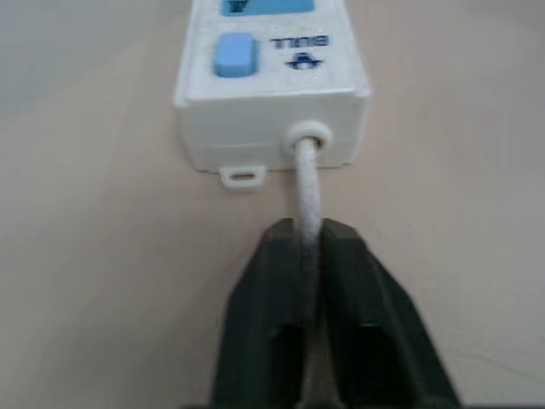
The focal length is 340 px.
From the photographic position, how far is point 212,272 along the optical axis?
0.099m

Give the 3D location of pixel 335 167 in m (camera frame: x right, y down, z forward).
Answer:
(0.022, -0.013, 0.117)

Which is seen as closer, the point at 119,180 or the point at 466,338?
the point at 466,338

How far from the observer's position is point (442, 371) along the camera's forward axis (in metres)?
0.058

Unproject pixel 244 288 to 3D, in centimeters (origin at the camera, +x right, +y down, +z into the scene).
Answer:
(-0.6, 1.7, 7.0)

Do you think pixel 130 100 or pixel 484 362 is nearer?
pixel 484 362

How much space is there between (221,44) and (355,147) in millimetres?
53

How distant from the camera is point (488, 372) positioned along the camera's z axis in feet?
0.278

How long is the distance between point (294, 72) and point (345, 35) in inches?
1.11

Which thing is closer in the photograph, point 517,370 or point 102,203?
point 517,370

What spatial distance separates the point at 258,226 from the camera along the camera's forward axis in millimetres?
109

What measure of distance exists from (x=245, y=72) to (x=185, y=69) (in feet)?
0.067

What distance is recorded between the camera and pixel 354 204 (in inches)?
4.33

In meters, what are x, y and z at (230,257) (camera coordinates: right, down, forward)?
(-0.013, 0.016, 0.103)

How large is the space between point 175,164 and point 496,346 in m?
0.115

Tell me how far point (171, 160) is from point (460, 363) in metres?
0.111

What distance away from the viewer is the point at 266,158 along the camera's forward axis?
11.4 cm

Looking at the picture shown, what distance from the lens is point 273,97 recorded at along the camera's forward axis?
95 millimetres

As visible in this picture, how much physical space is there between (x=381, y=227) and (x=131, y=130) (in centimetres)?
10.1

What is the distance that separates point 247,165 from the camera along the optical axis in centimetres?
11.6

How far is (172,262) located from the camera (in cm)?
10.2
